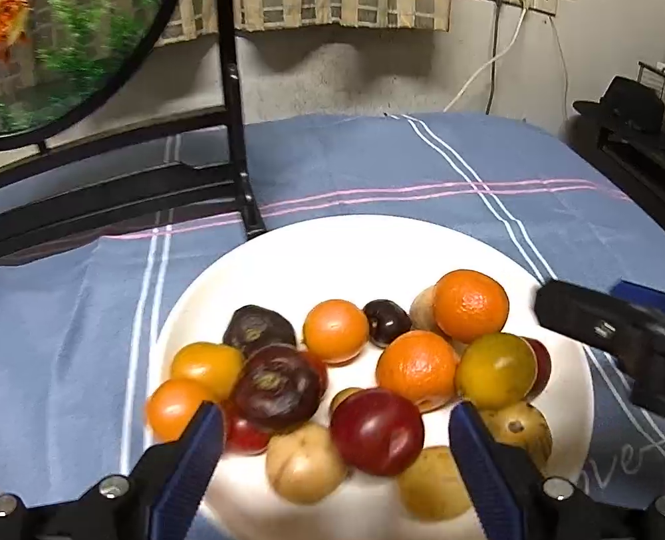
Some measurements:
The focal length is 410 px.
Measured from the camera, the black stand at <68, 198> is 30.9 cm away.
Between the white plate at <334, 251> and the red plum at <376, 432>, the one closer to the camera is the red plum.
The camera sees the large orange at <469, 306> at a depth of 20.3 cm.
